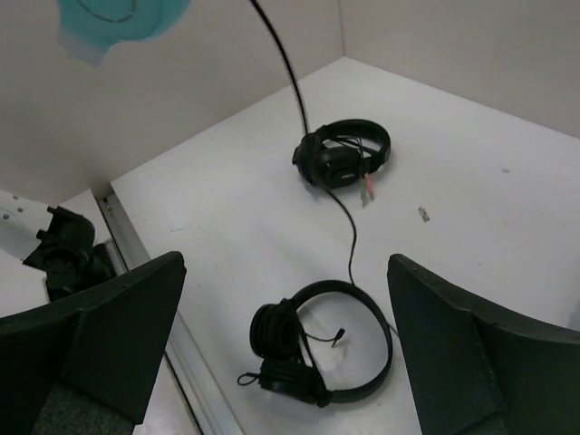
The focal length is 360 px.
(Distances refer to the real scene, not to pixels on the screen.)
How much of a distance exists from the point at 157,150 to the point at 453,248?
664 mm

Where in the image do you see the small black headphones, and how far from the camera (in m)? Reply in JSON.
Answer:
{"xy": [316, 353], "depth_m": 0.441}

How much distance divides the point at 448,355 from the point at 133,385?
9.0 cm

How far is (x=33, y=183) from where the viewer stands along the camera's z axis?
2.321 ft

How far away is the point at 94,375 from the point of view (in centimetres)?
8.5

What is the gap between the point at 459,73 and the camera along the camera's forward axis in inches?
28.63

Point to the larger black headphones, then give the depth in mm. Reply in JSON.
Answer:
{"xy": [344, 154], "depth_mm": 591}

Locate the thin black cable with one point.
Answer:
(294, 86)

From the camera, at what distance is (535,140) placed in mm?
618

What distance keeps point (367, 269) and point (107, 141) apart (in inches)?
23.84

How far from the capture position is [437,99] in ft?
2.498

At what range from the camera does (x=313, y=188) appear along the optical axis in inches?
25.48

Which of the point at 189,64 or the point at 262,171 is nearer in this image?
the point at 262,171

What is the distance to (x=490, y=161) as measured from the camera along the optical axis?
1.985 feet

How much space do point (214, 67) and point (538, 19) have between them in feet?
2.041

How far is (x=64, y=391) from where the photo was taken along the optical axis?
7.4 cm

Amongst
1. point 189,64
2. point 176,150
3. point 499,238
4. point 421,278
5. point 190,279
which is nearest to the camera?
point 421,278

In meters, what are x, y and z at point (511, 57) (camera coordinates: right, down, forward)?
(0.379, -0.279, 0.624)

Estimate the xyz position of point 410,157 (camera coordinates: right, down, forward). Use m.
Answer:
(0.206, -0.106, 0.653)

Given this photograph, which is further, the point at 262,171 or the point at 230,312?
the point at 262,171
